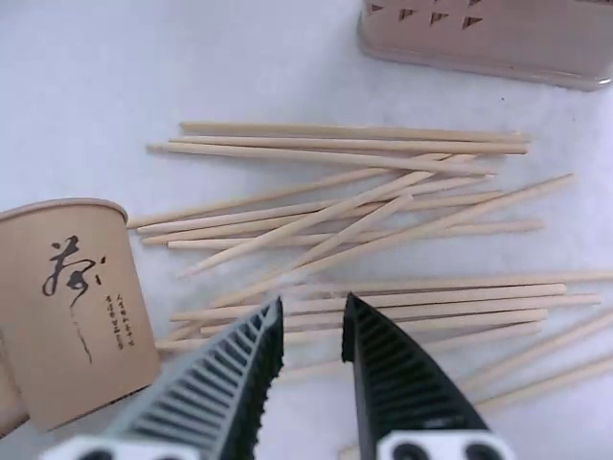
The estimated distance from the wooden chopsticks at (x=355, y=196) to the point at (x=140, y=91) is 6.1 inches.
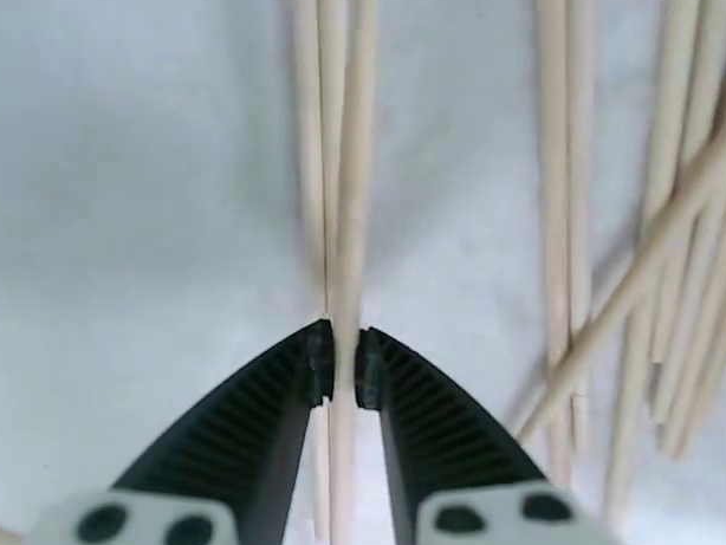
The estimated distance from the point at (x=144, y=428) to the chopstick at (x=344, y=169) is 3.9 inches.
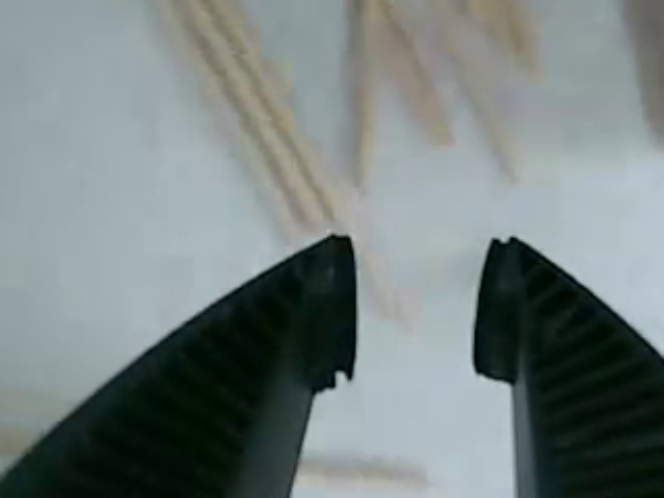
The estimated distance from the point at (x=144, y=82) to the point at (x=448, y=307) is 4.4 inches.
